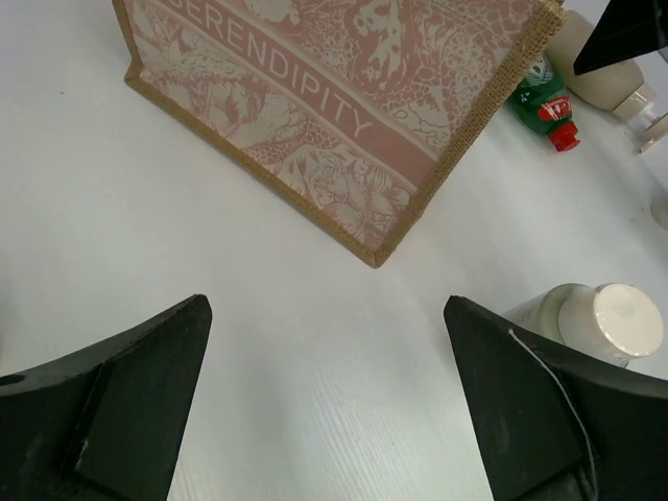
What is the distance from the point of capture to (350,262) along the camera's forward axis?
396mm

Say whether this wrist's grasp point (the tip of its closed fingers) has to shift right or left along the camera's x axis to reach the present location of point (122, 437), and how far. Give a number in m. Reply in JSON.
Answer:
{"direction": "left", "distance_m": 0.045}

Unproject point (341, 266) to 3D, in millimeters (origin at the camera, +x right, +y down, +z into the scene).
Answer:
(6, 12, 393)

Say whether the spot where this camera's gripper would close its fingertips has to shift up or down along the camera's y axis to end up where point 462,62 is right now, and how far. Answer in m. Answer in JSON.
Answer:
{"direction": "up", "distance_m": 0.122}

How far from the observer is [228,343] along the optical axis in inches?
13.58

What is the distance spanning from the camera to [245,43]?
315mm

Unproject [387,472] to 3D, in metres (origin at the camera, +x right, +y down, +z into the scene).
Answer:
(0.042, 0.177, 0.328)

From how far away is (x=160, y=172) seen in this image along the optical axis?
1.303 feet

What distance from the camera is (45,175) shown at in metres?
0.374

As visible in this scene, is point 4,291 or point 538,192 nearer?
point 4,291

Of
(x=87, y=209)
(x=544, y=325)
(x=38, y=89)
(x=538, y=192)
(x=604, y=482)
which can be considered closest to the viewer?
(x=604, y=482)

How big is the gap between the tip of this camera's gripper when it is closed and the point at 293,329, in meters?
0.219

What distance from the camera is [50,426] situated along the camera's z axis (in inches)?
2.62

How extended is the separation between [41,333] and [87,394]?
31.1 centimetres

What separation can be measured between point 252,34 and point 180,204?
16.8 cm

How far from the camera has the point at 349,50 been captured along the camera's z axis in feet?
0.849

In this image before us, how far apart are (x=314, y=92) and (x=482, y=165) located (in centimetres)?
25.6

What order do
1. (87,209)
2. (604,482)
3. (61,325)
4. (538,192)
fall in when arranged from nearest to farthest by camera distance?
(604,482), (61,325), (87,209), (538,192)

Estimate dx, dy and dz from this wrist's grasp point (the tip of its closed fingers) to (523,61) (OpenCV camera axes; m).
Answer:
(0.092, -0.112, 0.044)

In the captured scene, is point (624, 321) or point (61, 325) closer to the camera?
point (624, 321)

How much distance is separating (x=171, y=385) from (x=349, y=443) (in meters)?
0.254

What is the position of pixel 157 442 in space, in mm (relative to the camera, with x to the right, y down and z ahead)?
(-47, 49, 105)

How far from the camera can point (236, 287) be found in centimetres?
36.6

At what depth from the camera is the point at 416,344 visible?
0.376m

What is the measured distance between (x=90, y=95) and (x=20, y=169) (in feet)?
0.344

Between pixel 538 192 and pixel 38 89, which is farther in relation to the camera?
pixel 538 192

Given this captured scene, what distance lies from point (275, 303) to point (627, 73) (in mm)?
522
